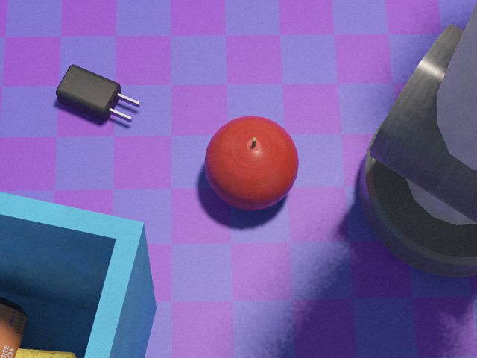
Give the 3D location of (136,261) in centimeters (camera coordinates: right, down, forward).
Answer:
(-5.2, 4.2, 53.5)

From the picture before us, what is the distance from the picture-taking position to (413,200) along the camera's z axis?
68.9cm

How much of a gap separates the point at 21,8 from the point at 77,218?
0.290 m

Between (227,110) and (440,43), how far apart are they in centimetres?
18.9

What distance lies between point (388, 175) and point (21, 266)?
245mm

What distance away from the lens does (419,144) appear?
0.608 m

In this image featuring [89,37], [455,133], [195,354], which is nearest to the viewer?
[455,133]

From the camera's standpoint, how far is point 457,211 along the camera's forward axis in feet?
2.178

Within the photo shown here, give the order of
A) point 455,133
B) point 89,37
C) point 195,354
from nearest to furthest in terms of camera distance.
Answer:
1. point 455,133
2. point 195,354
3. point 89,37

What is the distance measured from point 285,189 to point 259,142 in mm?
37

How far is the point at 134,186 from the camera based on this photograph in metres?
0.723

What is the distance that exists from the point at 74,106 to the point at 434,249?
0.266m

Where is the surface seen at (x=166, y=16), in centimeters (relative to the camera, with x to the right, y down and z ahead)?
(-5.3, -11.9, 77.4)

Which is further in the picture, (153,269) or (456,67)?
(153,269)

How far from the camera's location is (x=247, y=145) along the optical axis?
0.674m

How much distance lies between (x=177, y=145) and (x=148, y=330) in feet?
0.453

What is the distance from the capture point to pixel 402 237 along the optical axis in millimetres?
681

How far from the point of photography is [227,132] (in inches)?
26.91

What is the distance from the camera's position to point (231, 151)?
0.675m

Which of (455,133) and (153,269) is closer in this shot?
(455,133)

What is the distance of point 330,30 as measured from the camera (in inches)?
30.48

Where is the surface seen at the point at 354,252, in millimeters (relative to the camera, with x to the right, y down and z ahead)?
(78, 50, 711)
